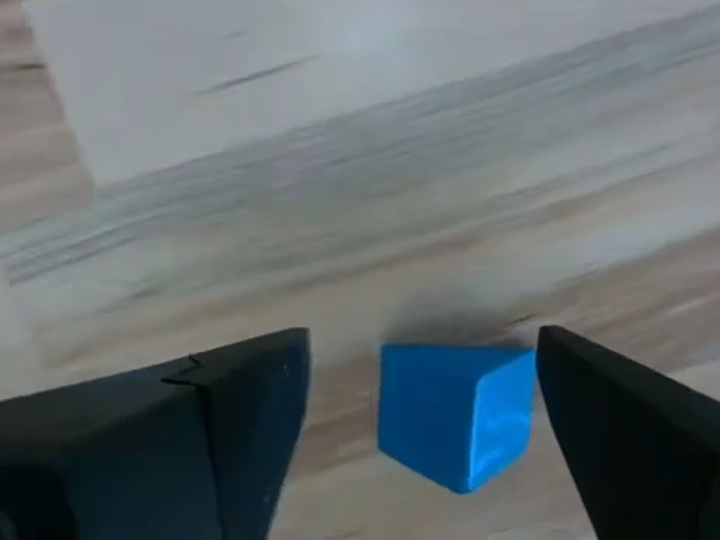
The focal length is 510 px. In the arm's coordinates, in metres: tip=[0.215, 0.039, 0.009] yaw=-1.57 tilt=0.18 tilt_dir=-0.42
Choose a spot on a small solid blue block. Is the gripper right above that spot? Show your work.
Small solid blue block: pixel (454, 388)
Spot straight below the gripper: (411, 322)
Offset right in the picture ~ 0.008 m
Offset up in the picture ~ -0.011 m
Picture right, in the arm's axes = (cos(yaw), sin(yaw)) = (cos(-1.57), sin(-1.57)) = (0.001, -1.000)
Picture up, in the arm's axes = (-sin(yaw), cos(yaw)) = (1.000, 0.001)
Move = offset right * picture right + offset up * picture up = 0.008 * (0.001, -1.000) + (-0.011) * (1.000, 0.001) = (-0.011, -0.008) m
Goal = tip + move = (0.215, 0.039) + (-0.011, -0.008) = (0.204, 0.031) m
Distance to move = sqrt((-0.011)**2 + (-0.008)**2) = 0.014 m
Lined up (within 0.02 m)? 0.014 < 0.02, so yes
